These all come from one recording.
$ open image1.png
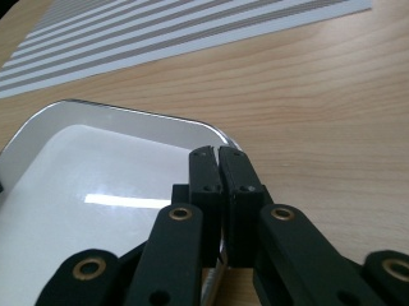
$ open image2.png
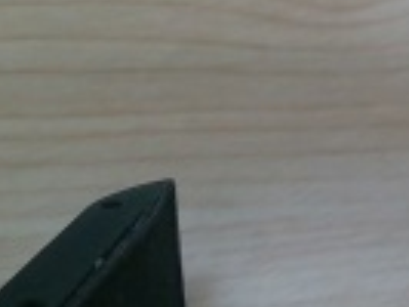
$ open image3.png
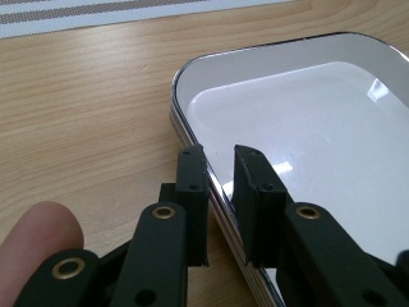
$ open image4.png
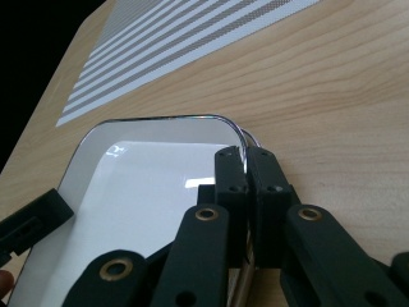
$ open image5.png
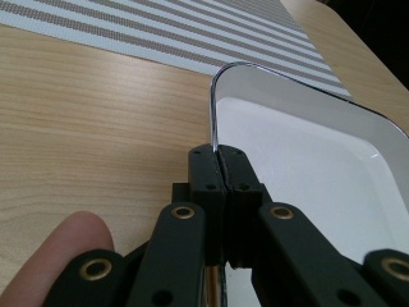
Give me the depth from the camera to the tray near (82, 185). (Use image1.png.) Looks like 18.4 centimeters.
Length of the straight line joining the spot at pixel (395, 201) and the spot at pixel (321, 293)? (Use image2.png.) I get 2.2 centimeters.
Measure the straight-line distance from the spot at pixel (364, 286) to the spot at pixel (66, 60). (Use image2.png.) Looks like 7.4 centimeters.
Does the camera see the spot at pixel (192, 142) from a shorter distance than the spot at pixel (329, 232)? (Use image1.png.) No
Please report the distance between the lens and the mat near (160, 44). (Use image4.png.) 30.7 centimeters from the camera.
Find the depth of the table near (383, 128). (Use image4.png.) It's roughly 11.3 centimeters from the lens.
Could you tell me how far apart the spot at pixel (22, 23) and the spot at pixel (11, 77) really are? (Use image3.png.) approx 5.1 centimeters
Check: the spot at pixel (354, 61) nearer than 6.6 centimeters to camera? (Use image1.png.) No
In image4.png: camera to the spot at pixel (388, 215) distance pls Approximately 9.8 centimeters.
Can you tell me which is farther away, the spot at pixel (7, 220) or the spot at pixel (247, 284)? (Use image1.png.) the spot at pixel (7, 220)
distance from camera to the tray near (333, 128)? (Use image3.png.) Approximately 17.2 centimeters.
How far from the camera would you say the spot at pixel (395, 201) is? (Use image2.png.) 11.5 centimeters.
